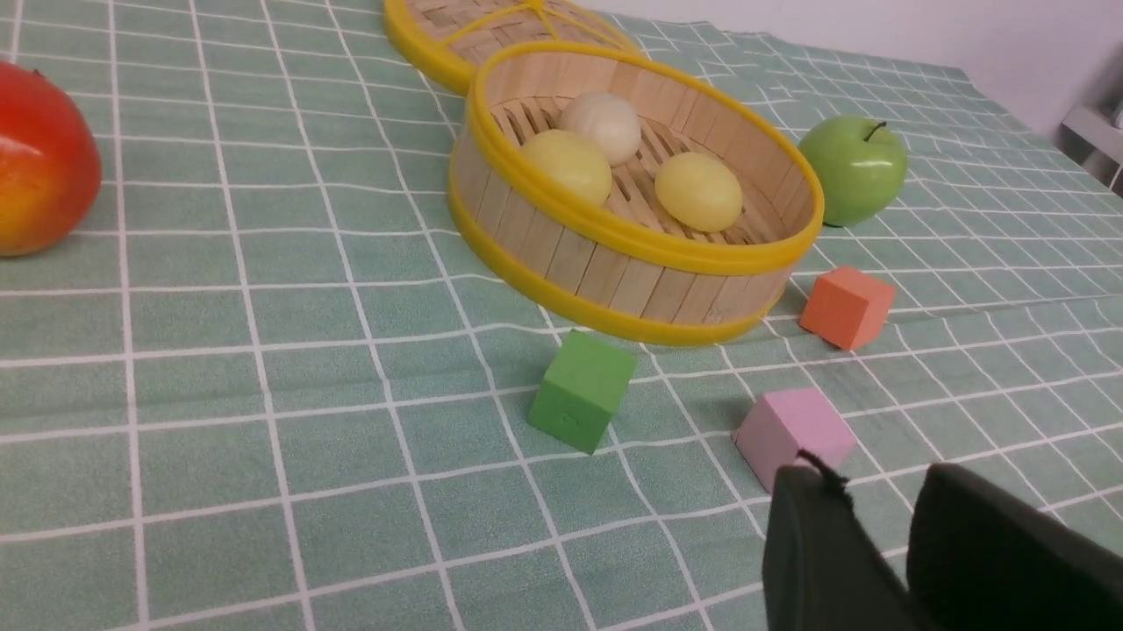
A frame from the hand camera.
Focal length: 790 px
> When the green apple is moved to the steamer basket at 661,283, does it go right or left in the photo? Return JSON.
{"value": "left"}
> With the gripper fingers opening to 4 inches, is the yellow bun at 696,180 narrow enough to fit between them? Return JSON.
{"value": true}
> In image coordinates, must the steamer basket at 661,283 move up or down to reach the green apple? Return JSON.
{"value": "up"}
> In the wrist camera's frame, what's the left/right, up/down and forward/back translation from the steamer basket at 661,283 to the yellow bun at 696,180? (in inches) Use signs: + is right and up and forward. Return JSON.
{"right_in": 1.1, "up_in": 2.5, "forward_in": 2.6}
